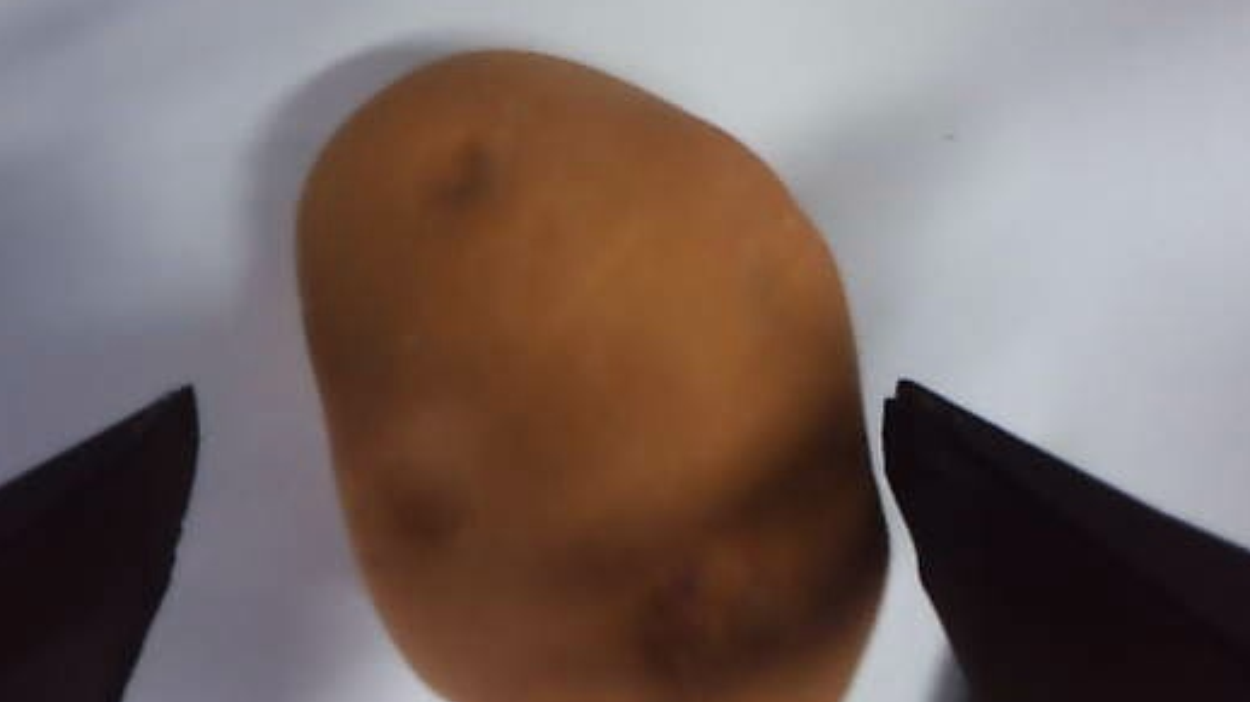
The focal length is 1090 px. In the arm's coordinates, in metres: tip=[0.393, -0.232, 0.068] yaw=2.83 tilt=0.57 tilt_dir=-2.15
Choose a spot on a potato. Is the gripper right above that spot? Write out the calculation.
Potato: pixel (580, 322)
Spot straight below the gripper: (546, 423)
Gap right in the image ≈ 0.002 m
Gap up in the image ≈ 0.011 m
Image right, in the arm's axes = (cos(yaw), sin(yaw)) = (cos(2.83), sin(2.83)) = (-0.952, 0.307)
Image up, in the arm's axes = (-sin(yaw), cos(yaw)) = (-0.307, -0.952)
Move = gap right × image right + gap up × image up = 0.002 × (-0.952, 0.307) + 0.011 × (-0.307, -0.952) = (-0.005, -0.010) m
New position = tip + move = (0.393, -0.232) + (-0.005, -0.010) = (0.388, -0.242) m
Length of the move = √((-0.005)² + (-0.010)²) = 0.011 m
Lined up (within 0.02 m)? 0.011 < 0.02, so yes
